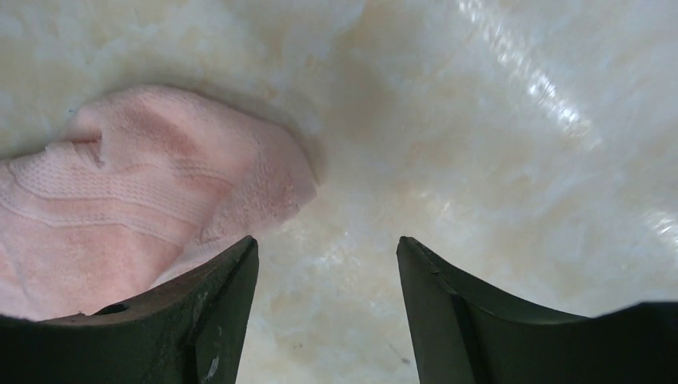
### In the direction the gripper is pointing, how far off is the bright pink soft cloth at (170, 175) in centimeters?
6.6 centimetres

### How much left-right adjustment before the fingers are lined up with the bright pink soft cloth at (170, 175) in centimeters?
Left 10.0 centimetres

